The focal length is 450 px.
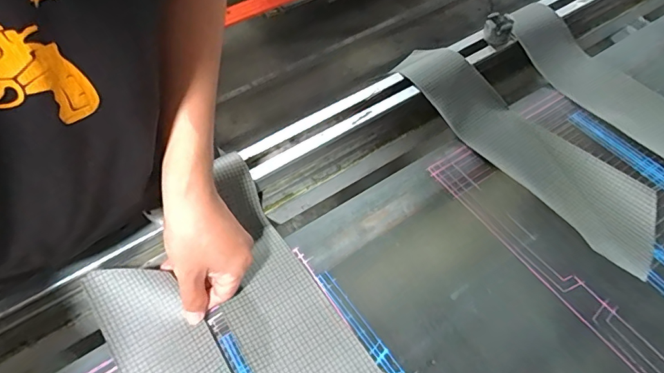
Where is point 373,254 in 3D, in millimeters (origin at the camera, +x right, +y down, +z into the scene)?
(47, 76, 495)

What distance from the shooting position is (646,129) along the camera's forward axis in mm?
589

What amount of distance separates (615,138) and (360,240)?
1.180 feet

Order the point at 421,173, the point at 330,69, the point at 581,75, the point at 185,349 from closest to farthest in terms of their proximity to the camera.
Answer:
1. the point at 185,349
2. the point at 421,173
3. the point at 581,75
4. the point at 330,69

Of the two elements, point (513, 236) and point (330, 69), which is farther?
point (330, 69)

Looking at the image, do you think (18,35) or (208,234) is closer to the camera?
(18,35)

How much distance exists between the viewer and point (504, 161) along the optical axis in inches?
21.65

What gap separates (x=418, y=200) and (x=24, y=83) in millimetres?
401

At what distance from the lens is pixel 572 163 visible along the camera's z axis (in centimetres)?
53.8

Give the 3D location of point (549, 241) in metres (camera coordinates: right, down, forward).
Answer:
(0.240, 0.060, 0.485)

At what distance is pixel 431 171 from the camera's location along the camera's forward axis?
55.7 centimetres

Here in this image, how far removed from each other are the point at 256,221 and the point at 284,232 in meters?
0.04

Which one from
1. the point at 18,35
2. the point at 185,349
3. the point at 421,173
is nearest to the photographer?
the point at 18,35

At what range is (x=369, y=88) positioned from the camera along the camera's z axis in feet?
1.97

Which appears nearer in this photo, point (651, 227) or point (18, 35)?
point (18, 35)

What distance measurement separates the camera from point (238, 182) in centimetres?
51.8

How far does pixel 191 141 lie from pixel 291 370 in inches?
9.16

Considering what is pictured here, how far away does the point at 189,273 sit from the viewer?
416mm

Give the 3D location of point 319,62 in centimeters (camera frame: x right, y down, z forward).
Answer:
(-5.2, -54.0, 195.0)

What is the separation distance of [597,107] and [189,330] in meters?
0.61

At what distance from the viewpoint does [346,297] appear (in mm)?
462

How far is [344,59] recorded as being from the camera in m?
1.93

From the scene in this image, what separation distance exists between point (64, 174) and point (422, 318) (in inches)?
13.22
